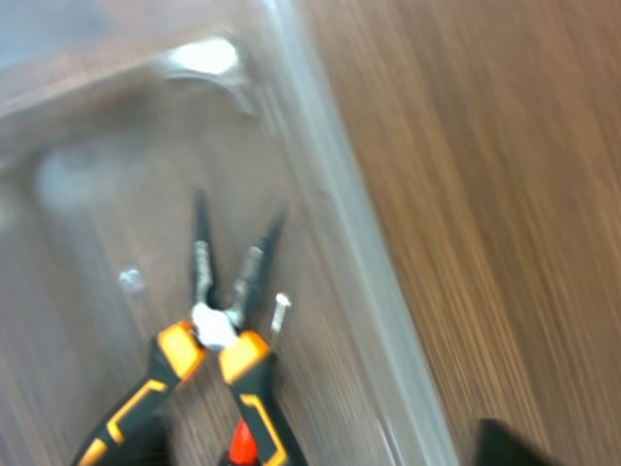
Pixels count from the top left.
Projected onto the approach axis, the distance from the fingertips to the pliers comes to 88 mm.
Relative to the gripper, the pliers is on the left.
